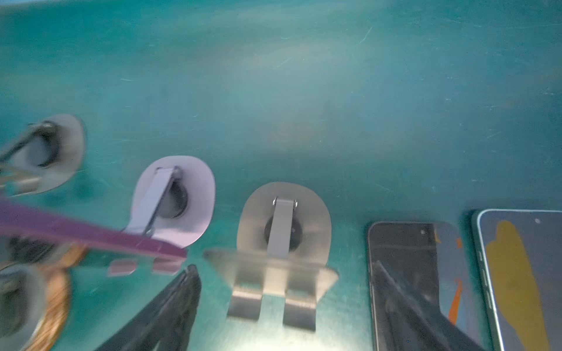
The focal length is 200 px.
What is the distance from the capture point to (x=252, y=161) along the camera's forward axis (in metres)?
0.195

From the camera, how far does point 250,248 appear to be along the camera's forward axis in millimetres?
175

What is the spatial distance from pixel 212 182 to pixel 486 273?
0.774ft

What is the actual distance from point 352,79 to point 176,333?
0.743 feet

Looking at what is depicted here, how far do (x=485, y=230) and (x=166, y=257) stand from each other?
0.782 feet

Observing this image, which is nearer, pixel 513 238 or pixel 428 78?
pixel 513 238

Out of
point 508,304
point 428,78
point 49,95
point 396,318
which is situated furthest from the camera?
point 49,95

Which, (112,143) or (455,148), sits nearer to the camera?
(455,148)

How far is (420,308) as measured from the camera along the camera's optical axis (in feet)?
0.215

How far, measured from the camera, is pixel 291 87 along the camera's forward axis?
0.695ft

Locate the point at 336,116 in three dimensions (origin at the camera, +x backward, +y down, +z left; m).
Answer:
(-0.199, -0.042, -0.054)

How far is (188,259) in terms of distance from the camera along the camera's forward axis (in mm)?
177

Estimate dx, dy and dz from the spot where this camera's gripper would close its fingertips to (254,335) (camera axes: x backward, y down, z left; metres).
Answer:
(-0.064, 0.081, 0.021)

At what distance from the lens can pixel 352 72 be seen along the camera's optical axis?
0.210 meters

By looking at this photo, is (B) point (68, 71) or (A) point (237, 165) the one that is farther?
(B) point (68, 71)

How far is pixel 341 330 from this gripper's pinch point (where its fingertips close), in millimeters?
107

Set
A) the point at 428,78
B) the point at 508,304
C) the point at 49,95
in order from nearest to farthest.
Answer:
the point at 508,304
the point at 428,78
the point at 49,95

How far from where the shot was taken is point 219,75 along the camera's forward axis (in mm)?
223

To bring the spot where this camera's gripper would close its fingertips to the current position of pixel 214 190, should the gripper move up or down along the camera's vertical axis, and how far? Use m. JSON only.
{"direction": "up", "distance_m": 0.024}

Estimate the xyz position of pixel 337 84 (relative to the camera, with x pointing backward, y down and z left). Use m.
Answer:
(-0.208, -0.075, -0.058)

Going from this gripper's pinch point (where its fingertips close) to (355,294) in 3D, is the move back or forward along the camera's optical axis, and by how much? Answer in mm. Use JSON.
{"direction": "forward", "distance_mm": 66}

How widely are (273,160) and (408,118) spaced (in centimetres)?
13.7

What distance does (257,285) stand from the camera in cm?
10.9

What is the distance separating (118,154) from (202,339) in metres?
0.186

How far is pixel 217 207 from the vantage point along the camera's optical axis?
0.186m

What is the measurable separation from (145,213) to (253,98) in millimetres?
140

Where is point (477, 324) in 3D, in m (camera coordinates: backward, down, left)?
(-0.148, 0.116, -0.147)
